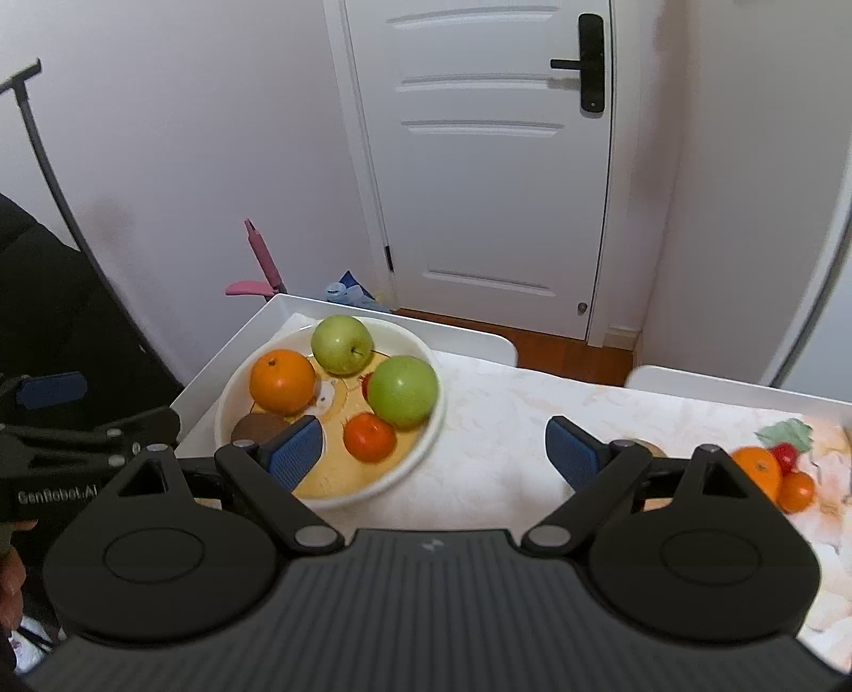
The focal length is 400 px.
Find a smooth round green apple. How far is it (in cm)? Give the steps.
Position in the image: (403, 382)
Edge pixels: (386, 421), (419, 358)
Size in pixels = √((419 − 386)² + (421 − 358)²) = 71 px
True size ≈ 5.3 cm
Distance from the camera = focal length × true size / size in pixels = 400 × 5.3 / 71 = 29.9 cm
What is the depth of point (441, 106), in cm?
105.8
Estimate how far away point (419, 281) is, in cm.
154.8
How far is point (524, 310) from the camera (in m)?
1.442
